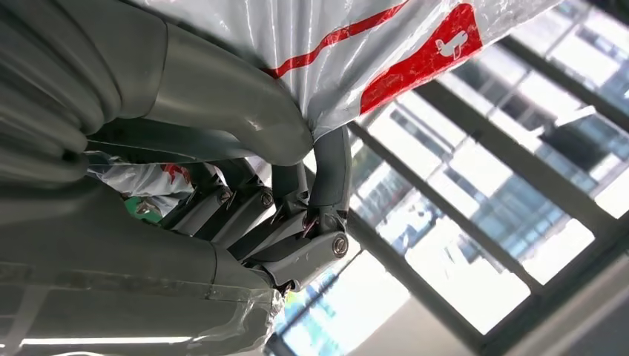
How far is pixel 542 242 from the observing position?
195.6 centimetres

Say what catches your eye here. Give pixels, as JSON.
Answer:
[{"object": "package", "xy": [356, 44]}]
